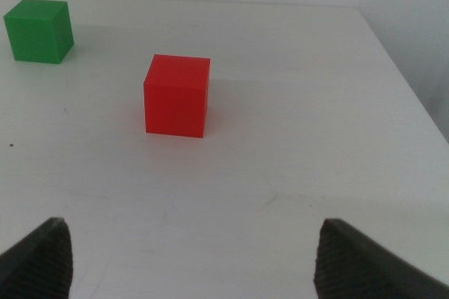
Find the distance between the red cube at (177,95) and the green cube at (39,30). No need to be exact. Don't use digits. nineteen centimetres
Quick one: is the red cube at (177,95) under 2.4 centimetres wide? no
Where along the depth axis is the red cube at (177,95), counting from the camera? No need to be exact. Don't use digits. thirty-three centimetres
